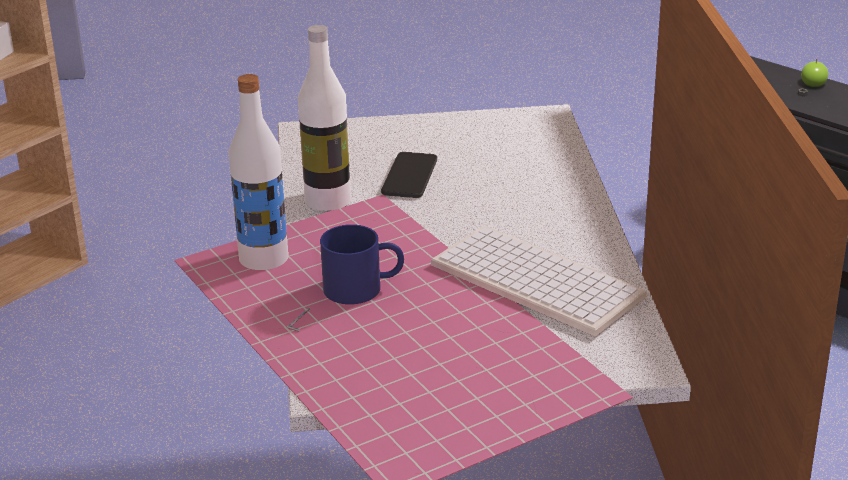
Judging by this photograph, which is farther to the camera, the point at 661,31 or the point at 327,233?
the point at 661,31

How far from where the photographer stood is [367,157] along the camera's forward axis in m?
2.53

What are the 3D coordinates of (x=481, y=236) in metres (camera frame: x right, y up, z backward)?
(0.089, 0.005, -2.262)

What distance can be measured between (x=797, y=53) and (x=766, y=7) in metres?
0.38

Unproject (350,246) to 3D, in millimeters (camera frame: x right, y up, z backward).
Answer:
(-109, -10, -2181)

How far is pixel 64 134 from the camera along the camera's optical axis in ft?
11.09

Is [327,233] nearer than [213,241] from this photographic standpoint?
Yes

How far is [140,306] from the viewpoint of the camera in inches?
133.96

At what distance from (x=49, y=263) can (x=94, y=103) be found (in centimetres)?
92.6

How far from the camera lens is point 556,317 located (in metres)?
2.09

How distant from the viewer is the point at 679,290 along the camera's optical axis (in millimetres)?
2632

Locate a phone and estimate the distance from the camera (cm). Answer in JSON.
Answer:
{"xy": [409, 174], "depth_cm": 245.6}

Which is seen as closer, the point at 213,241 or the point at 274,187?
the point at 274,187

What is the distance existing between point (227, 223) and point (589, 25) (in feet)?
5.31

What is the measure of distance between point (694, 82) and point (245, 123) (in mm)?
782

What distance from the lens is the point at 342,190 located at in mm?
2366

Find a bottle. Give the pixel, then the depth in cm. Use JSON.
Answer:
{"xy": [323, 130], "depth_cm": 229.8}

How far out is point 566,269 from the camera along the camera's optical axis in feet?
7.14

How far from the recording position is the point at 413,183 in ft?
7.97
